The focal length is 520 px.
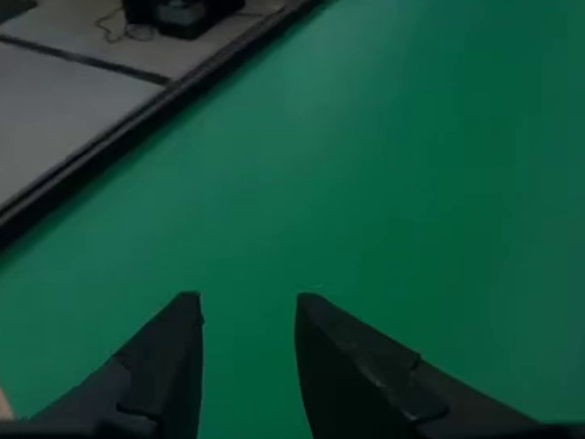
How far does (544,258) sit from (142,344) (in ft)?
0.959

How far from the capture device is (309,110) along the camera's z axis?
1.465ft

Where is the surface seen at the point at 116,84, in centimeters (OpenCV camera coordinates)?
(-76.5, -58.8, 218.4)

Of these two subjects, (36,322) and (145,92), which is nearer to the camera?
(36,322)

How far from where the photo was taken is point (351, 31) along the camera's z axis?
1.805 feet

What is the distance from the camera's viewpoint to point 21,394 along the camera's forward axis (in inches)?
10.24

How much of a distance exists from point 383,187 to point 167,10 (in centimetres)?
242.5

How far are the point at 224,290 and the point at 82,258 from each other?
0.103m

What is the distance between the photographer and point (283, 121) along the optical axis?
1.432ft

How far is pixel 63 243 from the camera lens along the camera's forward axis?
1.119 feet

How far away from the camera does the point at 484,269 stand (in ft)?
1.033

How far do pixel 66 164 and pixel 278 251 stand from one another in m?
0.181

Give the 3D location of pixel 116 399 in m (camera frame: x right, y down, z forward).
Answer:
(-0.022, 0.022, 0.061)

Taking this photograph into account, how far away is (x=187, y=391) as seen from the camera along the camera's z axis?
79 millimetres

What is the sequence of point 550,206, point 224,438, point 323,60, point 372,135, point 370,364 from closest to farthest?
1. point 370,364
2. point 224,438
3. point 550,206
4. point 372,135
5. point 323,60

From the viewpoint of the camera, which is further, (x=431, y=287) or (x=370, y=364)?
(x=431, y=287)

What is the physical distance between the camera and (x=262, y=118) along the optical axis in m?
0.440

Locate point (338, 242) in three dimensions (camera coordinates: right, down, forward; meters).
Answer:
(0.027, 0.014, 0.334)

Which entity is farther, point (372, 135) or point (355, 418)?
point (372, 135)

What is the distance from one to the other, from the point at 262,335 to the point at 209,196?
0.124 meters

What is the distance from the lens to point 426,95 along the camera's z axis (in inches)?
17.82

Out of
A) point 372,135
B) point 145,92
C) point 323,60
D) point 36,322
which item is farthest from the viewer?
point 145,92

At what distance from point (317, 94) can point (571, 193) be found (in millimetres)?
210
